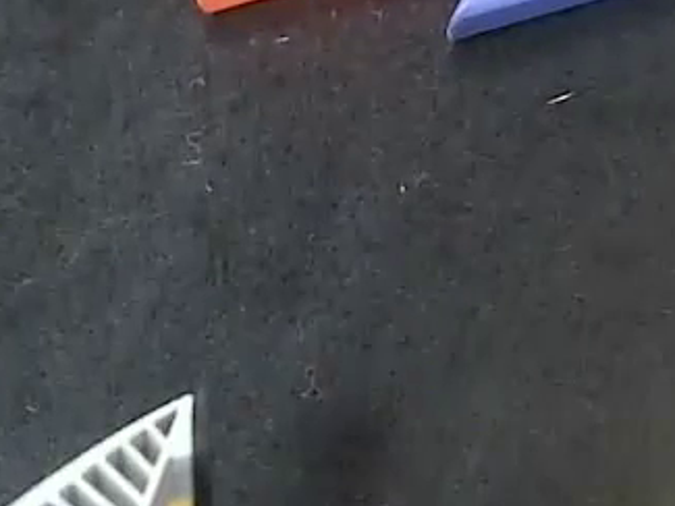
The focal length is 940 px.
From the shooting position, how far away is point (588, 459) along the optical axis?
151 mm

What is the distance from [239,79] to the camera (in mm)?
167

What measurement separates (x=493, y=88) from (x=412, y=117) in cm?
1.5

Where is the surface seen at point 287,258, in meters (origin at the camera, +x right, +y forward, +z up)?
(-0.008, 0.158, -0.001)

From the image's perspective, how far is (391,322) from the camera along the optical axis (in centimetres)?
15.6

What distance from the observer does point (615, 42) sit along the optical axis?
17.2 centimetres

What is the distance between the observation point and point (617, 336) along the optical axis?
6.17 inches

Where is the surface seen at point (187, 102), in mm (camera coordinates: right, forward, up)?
(-26, 165, 27)

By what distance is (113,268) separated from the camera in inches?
6.14

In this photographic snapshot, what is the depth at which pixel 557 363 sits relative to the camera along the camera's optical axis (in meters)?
0.155

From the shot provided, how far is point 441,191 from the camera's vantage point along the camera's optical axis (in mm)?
162

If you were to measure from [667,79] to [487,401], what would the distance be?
65mm

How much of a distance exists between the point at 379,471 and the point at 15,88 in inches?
3.61

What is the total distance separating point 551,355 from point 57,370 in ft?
0.263

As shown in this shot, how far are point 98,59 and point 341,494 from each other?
3.42 inches

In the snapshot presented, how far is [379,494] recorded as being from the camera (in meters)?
0.148

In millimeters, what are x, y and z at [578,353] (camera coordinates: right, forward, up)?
(38, 156, -16)

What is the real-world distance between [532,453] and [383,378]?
0.026 m
